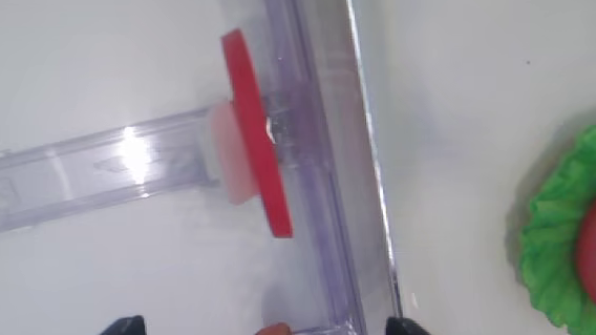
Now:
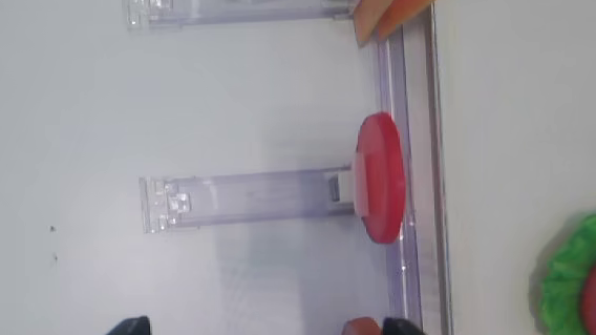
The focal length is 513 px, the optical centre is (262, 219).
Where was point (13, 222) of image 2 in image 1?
out of view
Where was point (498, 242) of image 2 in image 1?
[461, 178]
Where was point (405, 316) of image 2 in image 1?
[342, 292]
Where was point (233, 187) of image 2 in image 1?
[71, 160]
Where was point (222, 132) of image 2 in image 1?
[33, 80]
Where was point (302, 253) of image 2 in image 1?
[191, 235]
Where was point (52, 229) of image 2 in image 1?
out of view
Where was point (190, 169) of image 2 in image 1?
[0, 144]
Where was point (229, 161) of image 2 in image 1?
[55, 122]
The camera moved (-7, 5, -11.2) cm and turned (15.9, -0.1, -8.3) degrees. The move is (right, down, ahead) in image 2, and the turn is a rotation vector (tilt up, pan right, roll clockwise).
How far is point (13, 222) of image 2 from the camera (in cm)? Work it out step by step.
In image 1: out of view, so can't triangulate
Estimated depth ≈ 35.0 cm
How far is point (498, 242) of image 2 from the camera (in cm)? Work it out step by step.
In image 1: (461, 178)
Lens distortion: small
Without the rotation = (461, 178) rotated by (-15.9, 0.1, 8.3) degrees = (460, 352)
Disparity in y = 352 - 242 = 110 px
Pixels from centre = 352 - 219 = 133 px
Depth = (focal length * move down - pixels from centre * move ahead) / disparity = (513 * 5 - 133 * (-11.2)) / 110 = (2565 - (-1489.6)) / 110 = 4054.6 / 110 = 36.9 cm
